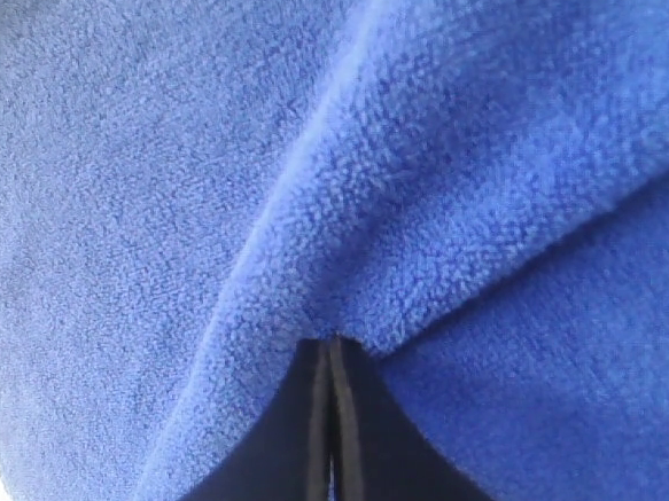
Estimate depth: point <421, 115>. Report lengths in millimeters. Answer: 102 mm
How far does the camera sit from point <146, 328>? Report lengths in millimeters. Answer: 150 mm
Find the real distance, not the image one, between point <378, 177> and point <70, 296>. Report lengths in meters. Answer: 0.102 m
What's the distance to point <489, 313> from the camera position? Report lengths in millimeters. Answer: 110 mm
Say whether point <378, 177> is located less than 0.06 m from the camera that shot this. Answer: nope
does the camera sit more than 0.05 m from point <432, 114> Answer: yep
